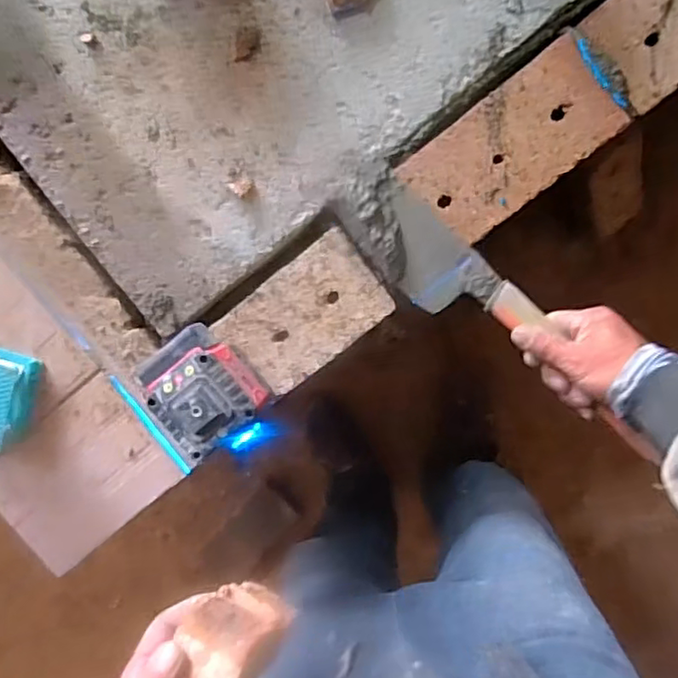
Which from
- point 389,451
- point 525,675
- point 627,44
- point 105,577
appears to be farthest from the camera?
point 105,577

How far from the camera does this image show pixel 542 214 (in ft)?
3.863

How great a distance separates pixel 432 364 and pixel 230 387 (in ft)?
2.577

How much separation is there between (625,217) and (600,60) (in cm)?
67.1

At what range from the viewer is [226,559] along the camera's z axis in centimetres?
129.6

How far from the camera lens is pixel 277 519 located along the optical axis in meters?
1.306

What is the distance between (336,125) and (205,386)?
29.5cm

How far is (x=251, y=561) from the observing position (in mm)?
1293

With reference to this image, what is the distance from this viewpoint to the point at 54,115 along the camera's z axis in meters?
0.646

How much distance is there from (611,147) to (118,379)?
33.76 inches

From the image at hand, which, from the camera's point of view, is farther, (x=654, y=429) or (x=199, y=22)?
(x=199, y=22)

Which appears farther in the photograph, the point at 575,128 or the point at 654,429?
the point at 575,128

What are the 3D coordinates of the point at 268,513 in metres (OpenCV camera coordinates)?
(-0.154, 0.381, 1.308)

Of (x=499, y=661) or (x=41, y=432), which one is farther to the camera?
(x=41, y=432)

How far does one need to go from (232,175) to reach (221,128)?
4.8 centimetres

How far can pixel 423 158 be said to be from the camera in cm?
62.6

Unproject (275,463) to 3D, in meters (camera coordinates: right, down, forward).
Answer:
(-0.140, 0.275, 1.321)

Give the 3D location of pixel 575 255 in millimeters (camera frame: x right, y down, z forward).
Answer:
(461, -161, 1225)

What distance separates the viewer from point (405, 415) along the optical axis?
1.262 meters

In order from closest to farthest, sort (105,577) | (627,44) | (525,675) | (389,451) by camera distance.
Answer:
(525,675) → (627,44) → (389,451) → (105,577)

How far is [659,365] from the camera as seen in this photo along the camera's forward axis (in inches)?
20.22

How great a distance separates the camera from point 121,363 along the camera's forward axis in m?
0.667

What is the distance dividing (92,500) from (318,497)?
27.35 inches
